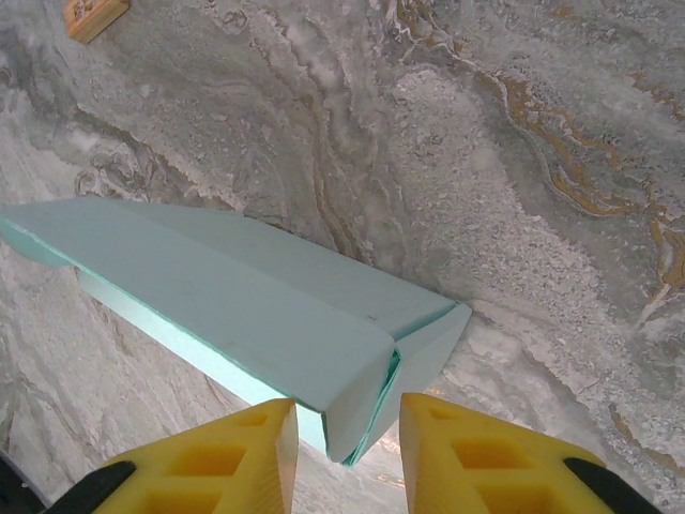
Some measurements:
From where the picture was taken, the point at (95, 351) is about 34.3 centimeters away.
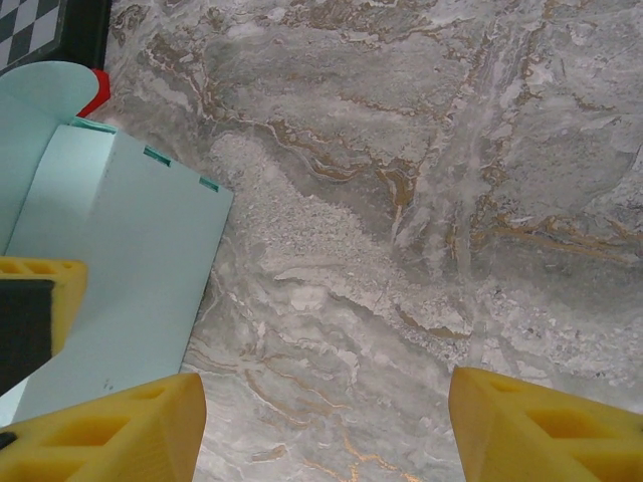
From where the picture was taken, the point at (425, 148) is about 22.7 centimeters away.
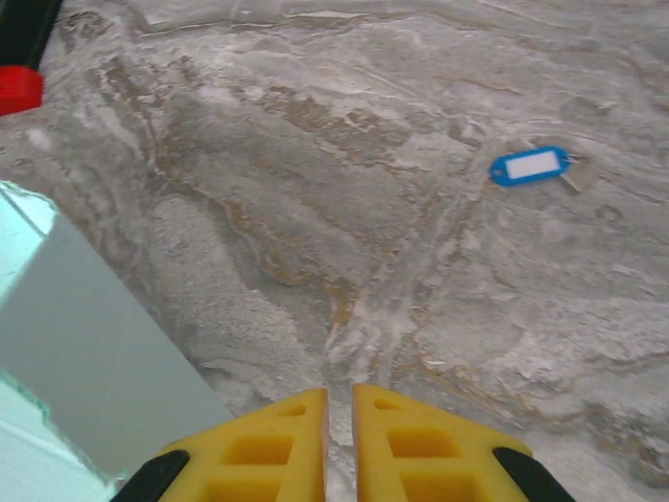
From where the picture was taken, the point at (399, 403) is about 8.1 centimeters away.
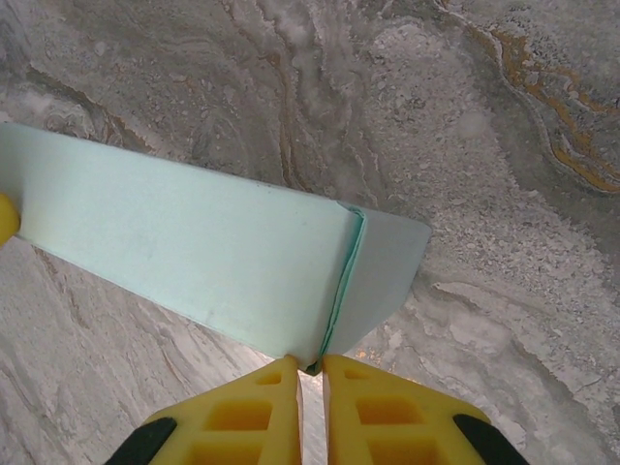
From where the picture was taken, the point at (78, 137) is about 28.4 centimeters away.
